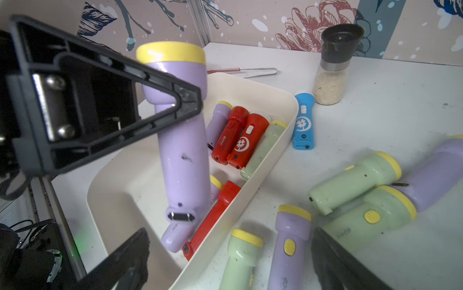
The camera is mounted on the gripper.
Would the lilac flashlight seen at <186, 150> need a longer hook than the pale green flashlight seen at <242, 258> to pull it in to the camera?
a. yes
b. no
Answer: b. no
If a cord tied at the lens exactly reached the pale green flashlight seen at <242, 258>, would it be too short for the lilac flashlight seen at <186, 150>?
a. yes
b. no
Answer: b. no
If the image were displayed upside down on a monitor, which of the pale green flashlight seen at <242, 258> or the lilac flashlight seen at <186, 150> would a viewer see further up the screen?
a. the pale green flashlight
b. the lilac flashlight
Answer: a. the pale green flashlight
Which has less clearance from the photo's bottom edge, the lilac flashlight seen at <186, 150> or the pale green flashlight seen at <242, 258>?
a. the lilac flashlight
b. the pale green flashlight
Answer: b. the pale green flashlight
